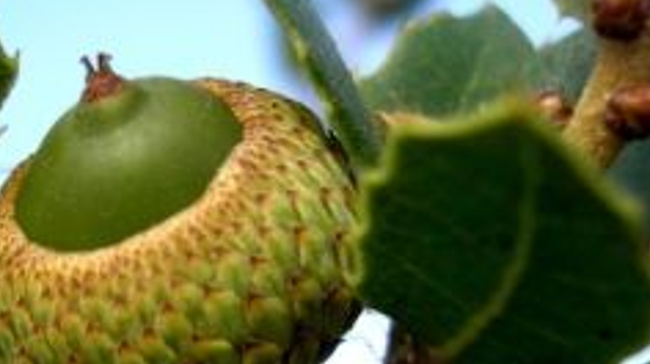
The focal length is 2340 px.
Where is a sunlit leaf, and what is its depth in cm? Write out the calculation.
Pixel: (508, 252)
Endpoints: (384, 158), (632, 351)
Size in pixels = sqrt((632 - 384)**2 + (351 - 158)**2) = 314 px
Real size ~ 1.4 cm
Depth = focal length * real size / size in pixels = 2340 * 1.4 / 314 = 10.4 cm
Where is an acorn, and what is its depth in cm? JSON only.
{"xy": [166, 257], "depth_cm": 11.6}
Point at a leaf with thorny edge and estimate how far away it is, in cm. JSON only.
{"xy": [293, 17], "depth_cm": 11.1}
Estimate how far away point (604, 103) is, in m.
0.116
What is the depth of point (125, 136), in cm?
11.9
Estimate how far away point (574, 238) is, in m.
0.101
